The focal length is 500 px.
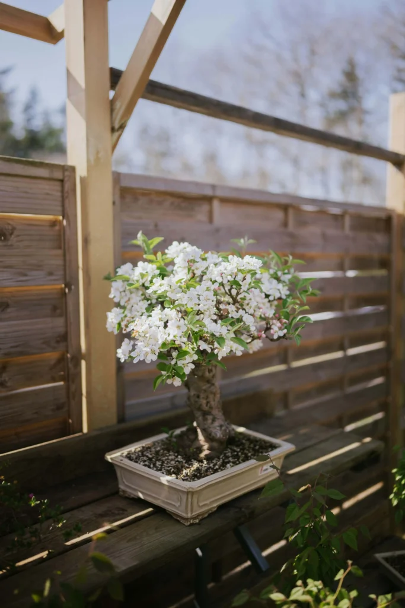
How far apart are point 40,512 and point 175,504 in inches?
13.5

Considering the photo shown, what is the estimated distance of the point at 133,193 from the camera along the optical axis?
183 cm

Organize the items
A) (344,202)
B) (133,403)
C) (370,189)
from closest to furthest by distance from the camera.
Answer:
(133,403), (344,202), (370,189)

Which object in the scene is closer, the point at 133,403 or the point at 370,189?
the point at 133,403

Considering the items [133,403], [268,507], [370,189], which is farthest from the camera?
[370,189]

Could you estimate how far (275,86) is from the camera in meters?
8.09

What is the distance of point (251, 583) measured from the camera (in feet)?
4.39

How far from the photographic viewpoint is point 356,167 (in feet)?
27.6

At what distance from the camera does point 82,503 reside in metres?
1.42

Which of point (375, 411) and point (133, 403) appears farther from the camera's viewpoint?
point (375, 411)

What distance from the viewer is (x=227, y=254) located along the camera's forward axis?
1.53 metres

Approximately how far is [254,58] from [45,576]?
8526 millimetres

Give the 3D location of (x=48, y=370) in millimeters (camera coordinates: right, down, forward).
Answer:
(-493, 214, 1617)

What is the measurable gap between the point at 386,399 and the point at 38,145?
22.6 feet

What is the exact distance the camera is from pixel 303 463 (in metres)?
1.75

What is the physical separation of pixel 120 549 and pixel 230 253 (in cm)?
88

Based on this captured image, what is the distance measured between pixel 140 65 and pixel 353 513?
239cm

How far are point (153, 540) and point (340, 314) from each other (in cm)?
190

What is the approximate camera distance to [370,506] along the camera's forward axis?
2.80 meters

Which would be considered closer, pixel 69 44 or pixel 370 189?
pixel 69 44

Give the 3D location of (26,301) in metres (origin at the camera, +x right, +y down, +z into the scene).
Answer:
(-0.54, -0.01, 1.54)

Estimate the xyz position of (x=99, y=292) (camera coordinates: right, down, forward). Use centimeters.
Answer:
(-34, -4, 166)

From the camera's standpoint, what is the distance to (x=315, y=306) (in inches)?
105
